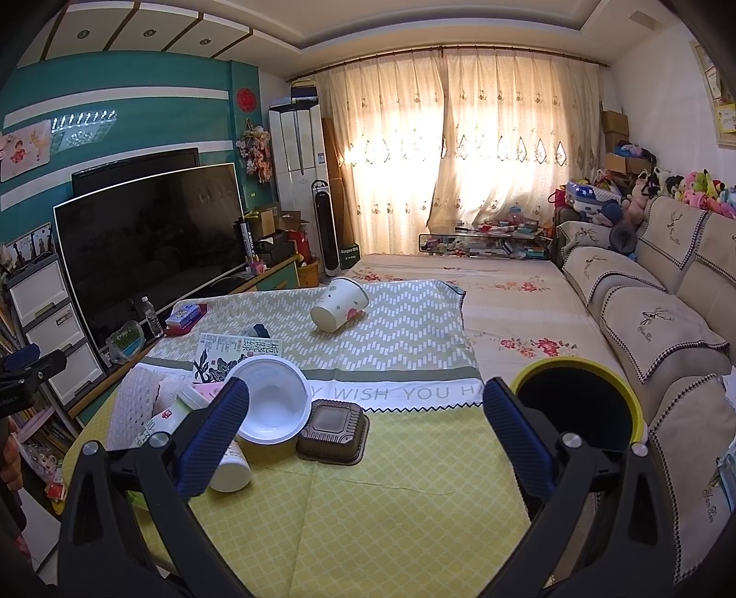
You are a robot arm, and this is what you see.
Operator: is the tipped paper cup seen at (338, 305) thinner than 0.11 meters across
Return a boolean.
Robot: true
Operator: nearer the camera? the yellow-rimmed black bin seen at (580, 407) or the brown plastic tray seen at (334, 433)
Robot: the brown plastic tray
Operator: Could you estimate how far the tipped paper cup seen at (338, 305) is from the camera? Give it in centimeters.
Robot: Depth: 45.9 centimeters.
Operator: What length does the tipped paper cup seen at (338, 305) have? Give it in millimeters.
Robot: Roughly 103 millimeters.
